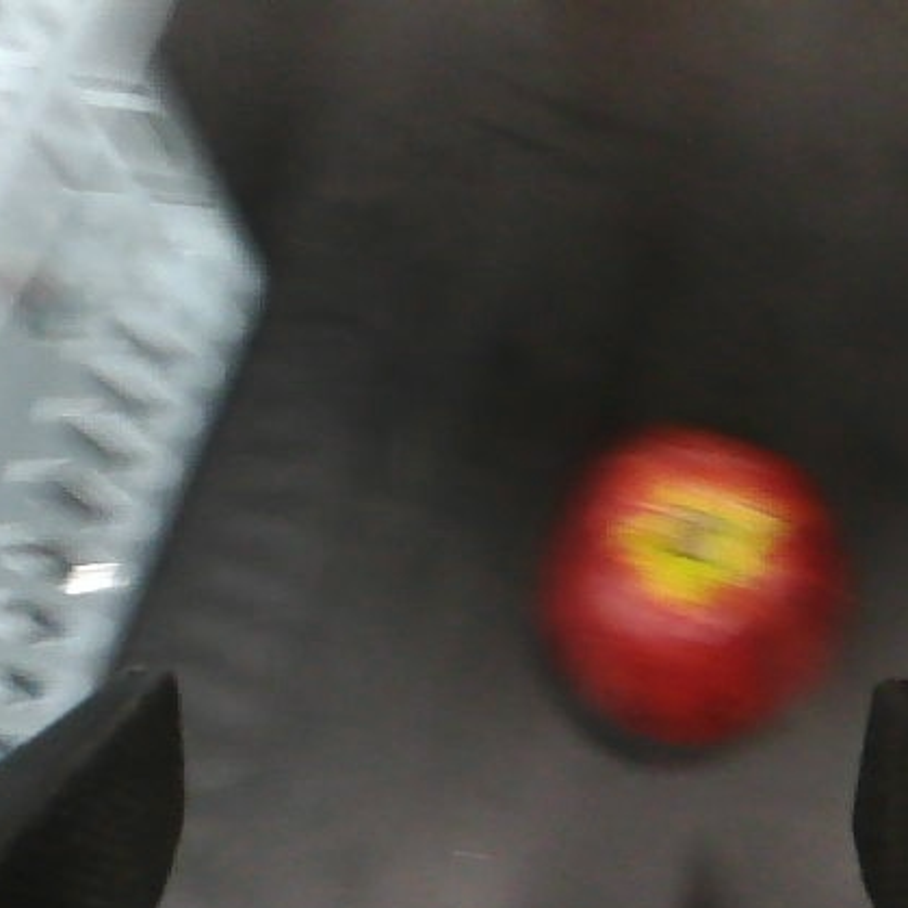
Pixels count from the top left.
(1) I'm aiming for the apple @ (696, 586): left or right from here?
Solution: Right, I think.
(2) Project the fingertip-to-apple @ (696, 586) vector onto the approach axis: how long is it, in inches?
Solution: Still 4.2 inches.
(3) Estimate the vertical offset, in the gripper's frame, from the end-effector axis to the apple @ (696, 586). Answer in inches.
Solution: Move 1.3 inches down.
